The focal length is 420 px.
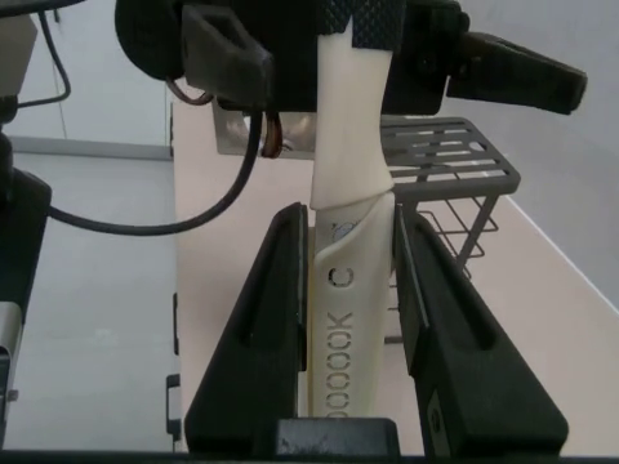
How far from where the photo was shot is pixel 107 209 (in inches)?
67.75

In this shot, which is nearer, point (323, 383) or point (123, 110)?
point (323, 383)

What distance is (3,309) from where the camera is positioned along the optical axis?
0.408 meters

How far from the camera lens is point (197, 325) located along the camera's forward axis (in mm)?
434

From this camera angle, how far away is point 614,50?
22.83 inches

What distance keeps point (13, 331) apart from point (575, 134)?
0.769 metres

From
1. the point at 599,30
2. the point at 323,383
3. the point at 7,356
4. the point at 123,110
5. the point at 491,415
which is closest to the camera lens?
the point at 491,415

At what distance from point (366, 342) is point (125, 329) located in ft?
4.461

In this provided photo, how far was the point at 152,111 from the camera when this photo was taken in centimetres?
185.6

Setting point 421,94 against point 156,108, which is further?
point 156,108

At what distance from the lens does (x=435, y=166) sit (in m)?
0.354

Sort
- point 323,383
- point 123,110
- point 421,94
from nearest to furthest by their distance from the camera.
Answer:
point 323,383 → point 421,94 → point 123,110

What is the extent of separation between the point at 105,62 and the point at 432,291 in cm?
195.2

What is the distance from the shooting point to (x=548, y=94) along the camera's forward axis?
0.535 feet

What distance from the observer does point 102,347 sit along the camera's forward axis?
4.141 feet

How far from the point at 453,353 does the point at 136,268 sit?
1.571 meters

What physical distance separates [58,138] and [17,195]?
1582 millimetres

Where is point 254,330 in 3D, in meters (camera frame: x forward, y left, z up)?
(0.081, 0.011, -0.019)

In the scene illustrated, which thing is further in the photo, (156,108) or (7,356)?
(156,108)

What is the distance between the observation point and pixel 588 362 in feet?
1.726

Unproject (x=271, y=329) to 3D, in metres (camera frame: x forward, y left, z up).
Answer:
(0.082, 0.007, -0.019)

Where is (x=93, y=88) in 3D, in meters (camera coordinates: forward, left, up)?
(1.758, 0.897, 0.598)

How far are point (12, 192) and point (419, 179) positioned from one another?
47.1 centimetres
